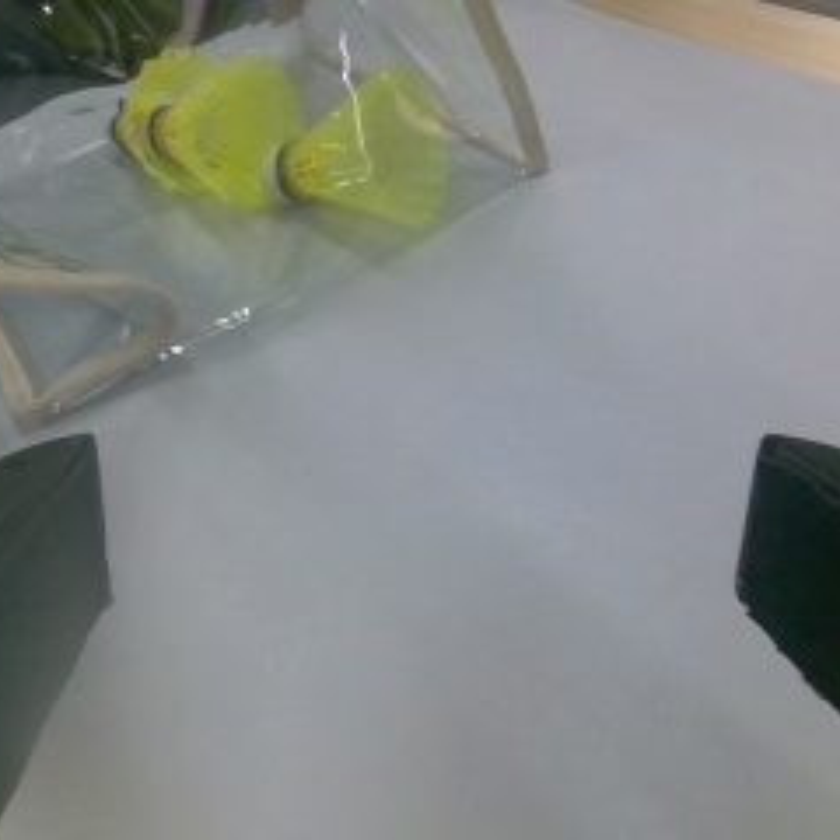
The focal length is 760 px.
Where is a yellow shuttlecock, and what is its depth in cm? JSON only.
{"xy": [365, 166], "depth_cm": 32.3}
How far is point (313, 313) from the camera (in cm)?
29.9
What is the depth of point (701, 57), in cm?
37.9
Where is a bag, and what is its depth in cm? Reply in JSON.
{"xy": [134, 166], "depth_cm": 39.8}
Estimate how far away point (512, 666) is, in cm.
19.3
